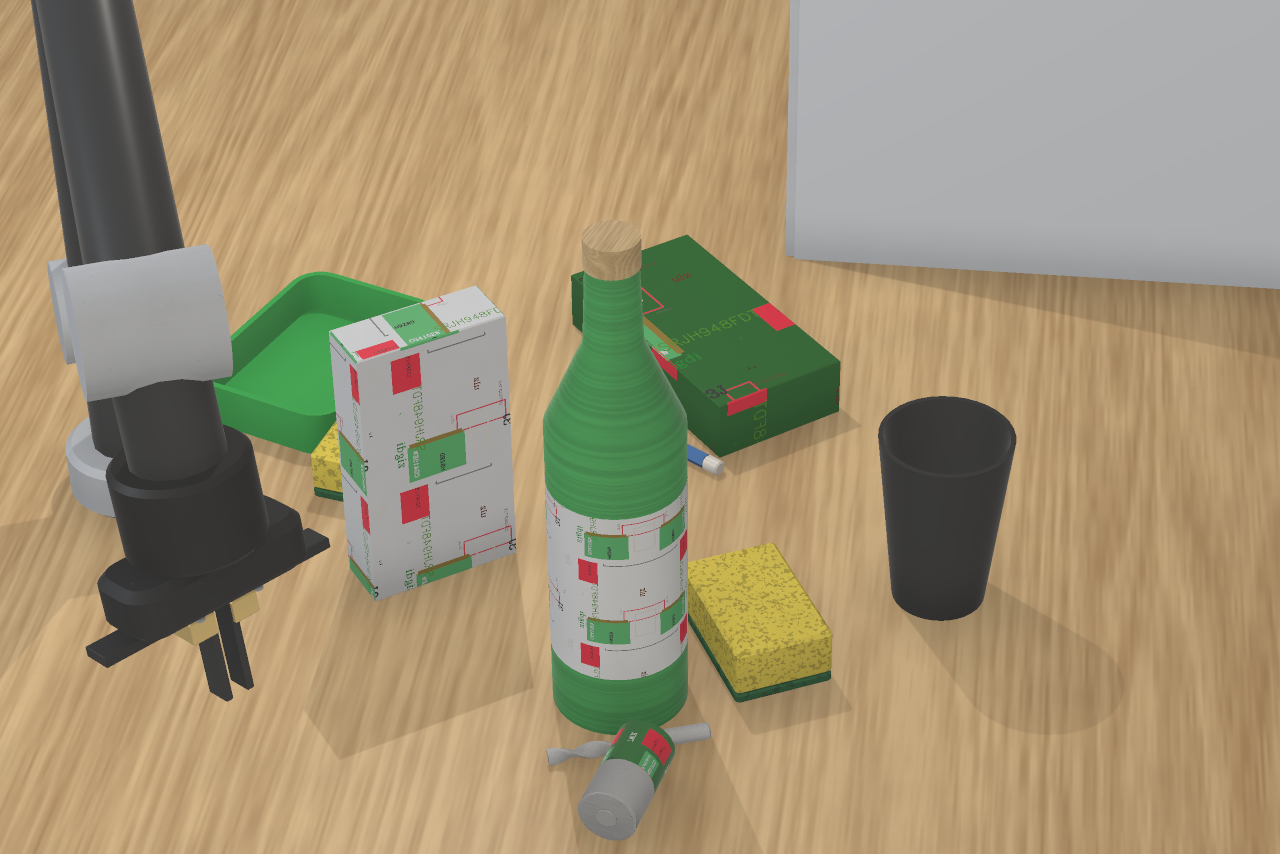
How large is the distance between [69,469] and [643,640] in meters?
0.411

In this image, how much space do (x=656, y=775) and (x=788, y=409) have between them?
0.347 m

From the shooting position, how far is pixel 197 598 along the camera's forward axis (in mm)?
1425

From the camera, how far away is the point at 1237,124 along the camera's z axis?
6.430 ft

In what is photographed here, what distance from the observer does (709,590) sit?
67.85 inches

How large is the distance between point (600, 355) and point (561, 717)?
0.787ft

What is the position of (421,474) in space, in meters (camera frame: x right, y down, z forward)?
(-0.125, 0.027, 1.739)

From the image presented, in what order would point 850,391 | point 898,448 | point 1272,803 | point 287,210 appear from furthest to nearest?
1. point 287,210
2. point 850,391
3. point 898,448
4. point 1272,803

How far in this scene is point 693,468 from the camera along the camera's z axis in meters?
1.875

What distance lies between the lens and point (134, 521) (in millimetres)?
1406

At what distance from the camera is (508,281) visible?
2.046 m

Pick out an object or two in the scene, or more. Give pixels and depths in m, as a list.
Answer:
- sponge [757, 623]: 1.699 m

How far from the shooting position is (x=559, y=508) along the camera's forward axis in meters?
1.603

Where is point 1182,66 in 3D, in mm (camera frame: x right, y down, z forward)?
(345, -229, 1941)

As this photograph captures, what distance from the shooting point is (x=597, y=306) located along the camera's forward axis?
1.541 meters

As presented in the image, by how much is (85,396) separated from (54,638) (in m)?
0.402

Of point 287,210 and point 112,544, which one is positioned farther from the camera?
point 287,210

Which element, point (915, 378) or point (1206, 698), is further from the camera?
point (915, 378)
